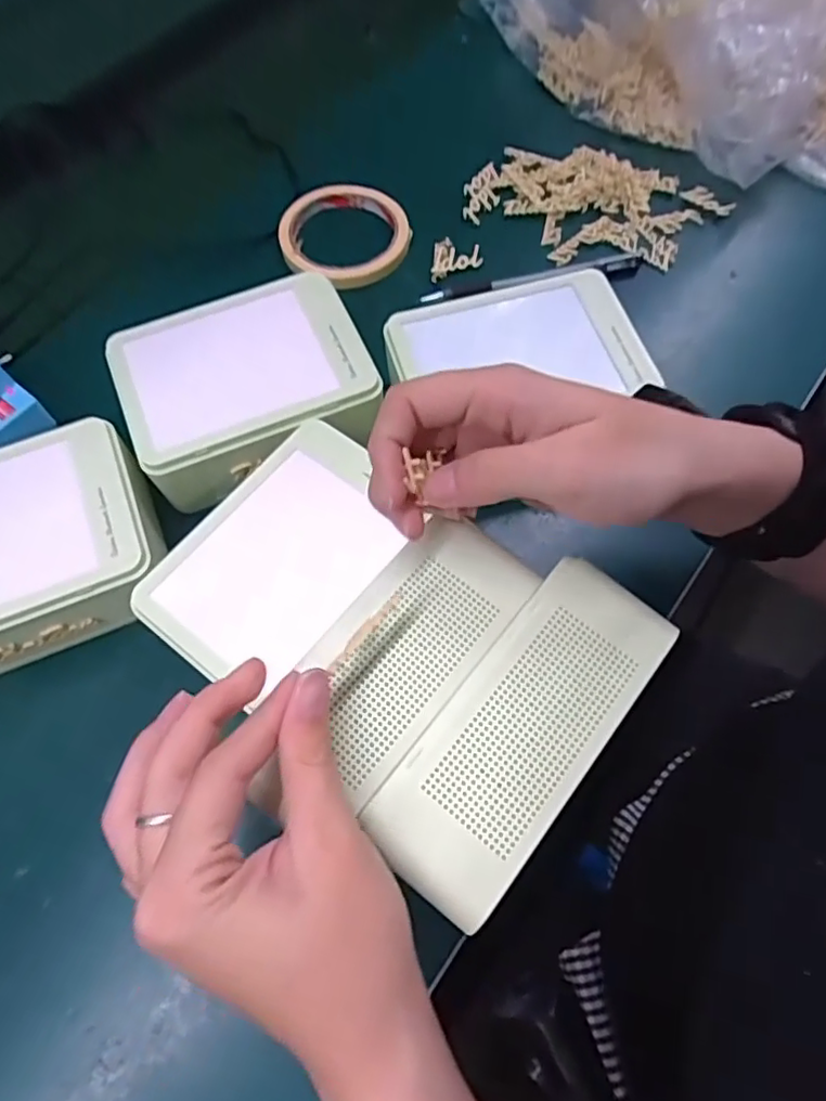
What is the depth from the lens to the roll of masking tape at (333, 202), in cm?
48.0
